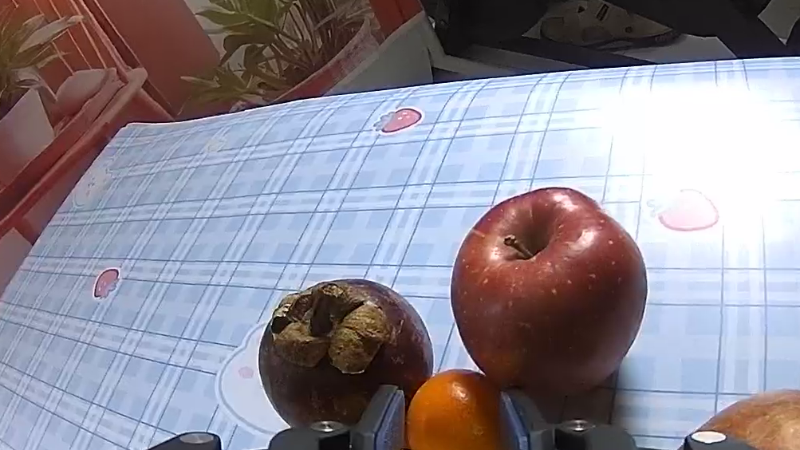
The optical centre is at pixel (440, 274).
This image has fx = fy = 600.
Estimate the offset from the camera to the red apple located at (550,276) in metres, expressed along x right, y up, z backward.

(0.029, -0.005, -0.167)

